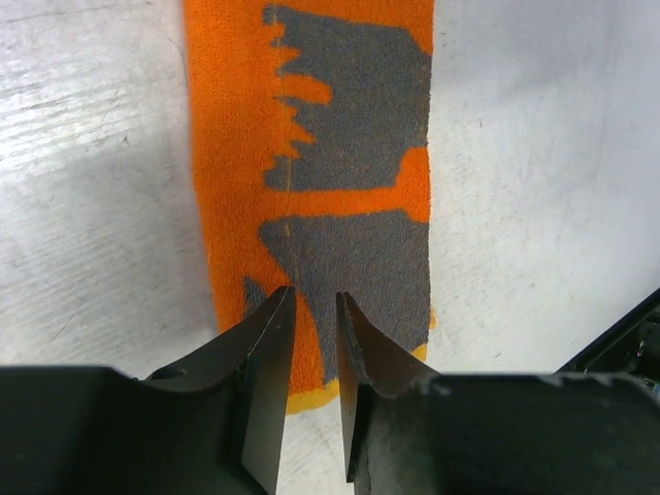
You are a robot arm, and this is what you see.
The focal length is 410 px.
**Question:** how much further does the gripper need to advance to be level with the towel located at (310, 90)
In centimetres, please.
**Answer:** 9.2 cm in the pointing direction.

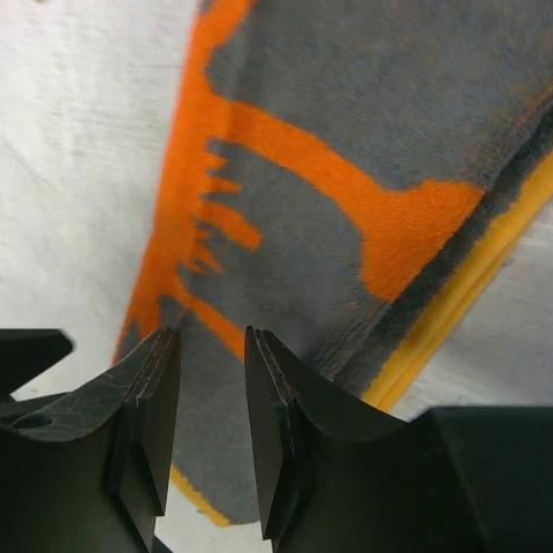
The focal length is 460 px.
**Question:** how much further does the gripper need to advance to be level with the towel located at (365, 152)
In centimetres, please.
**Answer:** 3.9 cm in the pointing direction.

